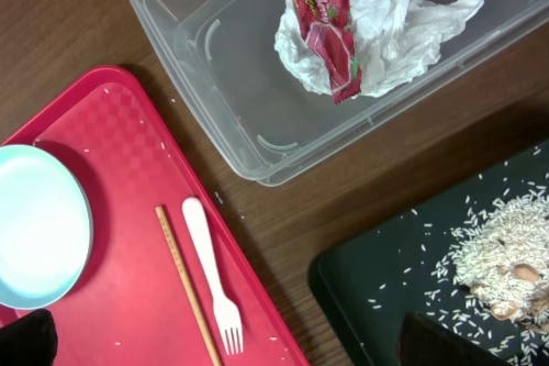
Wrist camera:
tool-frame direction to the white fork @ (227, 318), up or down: down
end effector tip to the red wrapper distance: 28.2 cm
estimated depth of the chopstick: 37.3 cm
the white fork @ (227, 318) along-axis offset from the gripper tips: 20.2 cm
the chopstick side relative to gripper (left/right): left
